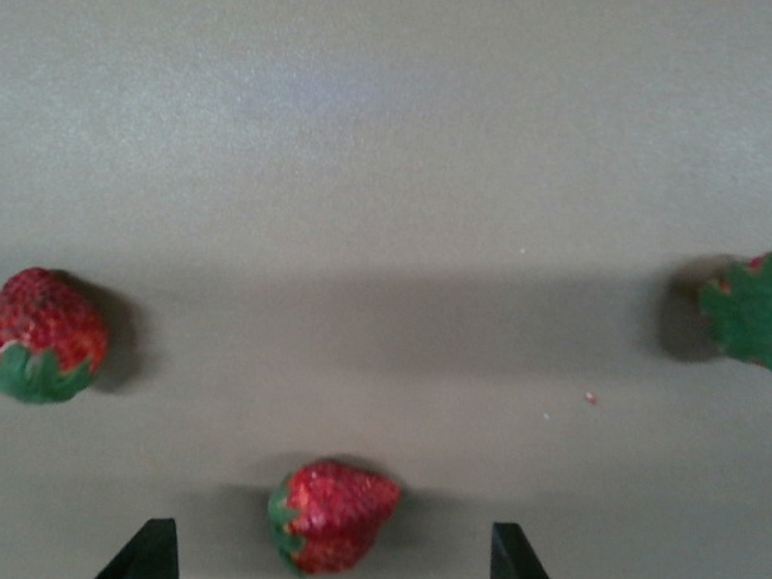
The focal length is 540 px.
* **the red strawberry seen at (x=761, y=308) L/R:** Right.
